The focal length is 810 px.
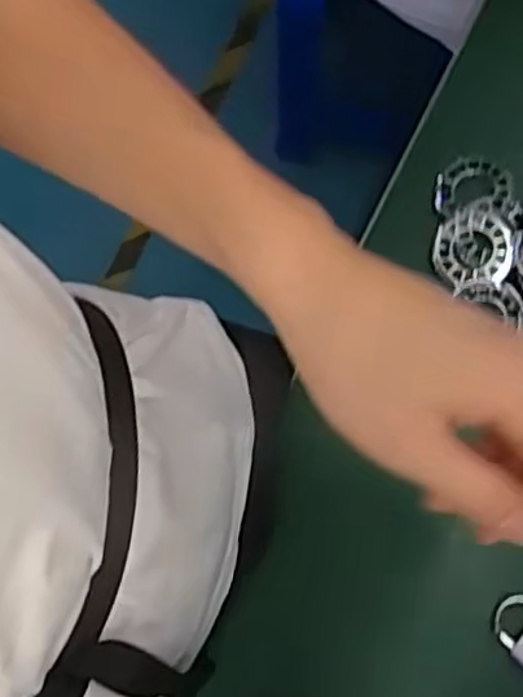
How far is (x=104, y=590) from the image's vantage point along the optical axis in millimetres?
363

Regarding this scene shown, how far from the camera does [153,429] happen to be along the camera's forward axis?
402 mm

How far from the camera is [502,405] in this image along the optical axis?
272mm

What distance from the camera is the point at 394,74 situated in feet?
3.99

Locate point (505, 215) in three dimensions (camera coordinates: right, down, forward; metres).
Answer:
(0.186, -0.100, 0.620)

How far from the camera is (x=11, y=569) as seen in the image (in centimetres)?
29.0

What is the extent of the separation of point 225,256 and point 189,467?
0.479 feet

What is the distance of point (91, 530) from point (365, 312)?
0.15 meters

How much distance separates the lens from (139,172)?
311 mm

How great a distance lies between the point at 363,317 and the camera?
0.946ft

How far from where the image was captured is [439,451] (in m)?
0.28

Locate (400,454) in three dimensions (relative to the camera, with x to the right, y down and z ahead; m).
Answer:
(0.050, 0.038, 0.283)

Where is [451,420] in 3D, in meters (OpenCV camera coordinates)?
(0.066, 0.026, 0.277)

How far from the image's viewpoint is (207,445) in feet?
1.40

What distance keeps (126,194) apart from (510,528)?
0.634 feet
